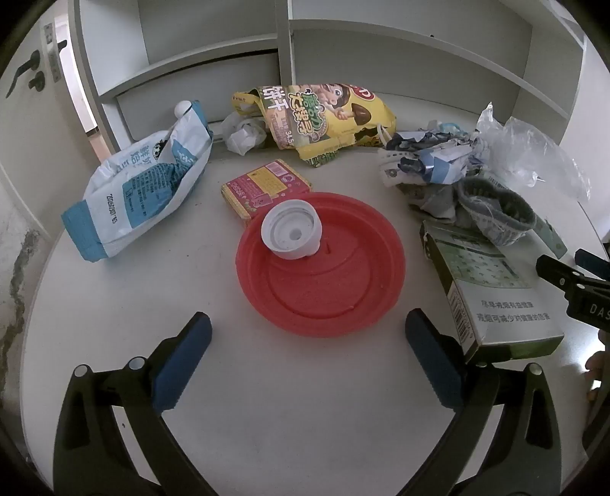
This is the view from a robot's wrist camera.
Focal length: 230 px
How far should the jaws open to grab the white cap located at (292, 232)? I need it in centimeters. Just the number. 3.2
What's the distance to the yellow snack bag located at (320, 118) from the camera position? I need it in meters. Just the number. 0.186
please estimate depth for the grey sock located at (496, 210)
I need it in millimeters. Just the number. 111
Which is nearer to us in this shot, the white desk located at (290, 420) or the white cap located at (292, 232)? white desk
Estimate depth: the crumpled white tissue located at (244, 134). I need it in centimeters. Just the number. 17.8
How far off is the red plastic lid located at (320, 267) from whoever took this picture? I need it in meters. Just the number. 0.133
